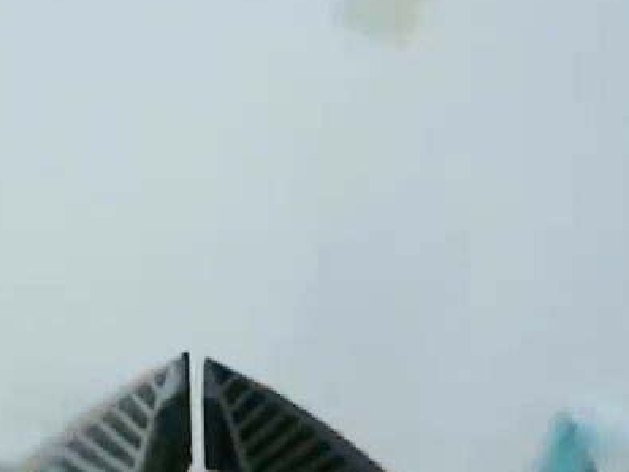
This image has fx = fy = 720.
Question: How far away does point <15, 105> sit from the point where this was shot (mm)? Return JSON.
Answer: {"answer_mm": 440}

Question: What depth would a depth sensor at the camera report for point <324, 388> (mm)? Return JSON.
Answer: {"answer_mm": 579}

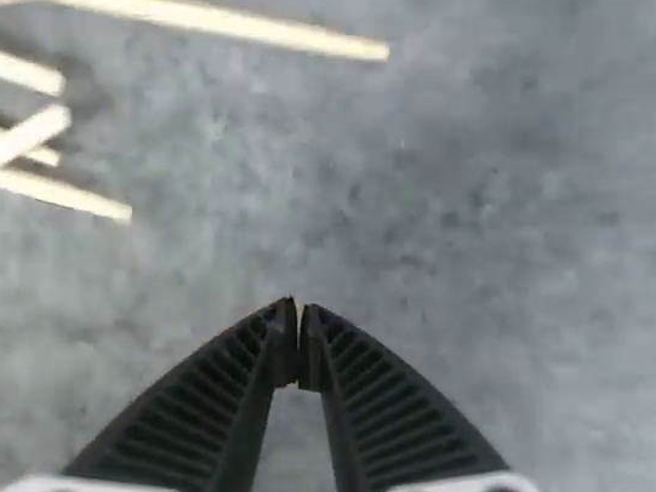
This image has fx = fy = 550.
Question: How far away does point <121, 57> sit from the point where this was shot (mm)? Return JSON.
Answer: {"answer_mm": 134}

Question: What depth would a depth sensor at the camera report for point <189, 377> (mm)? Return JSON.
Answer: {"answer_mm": 101}

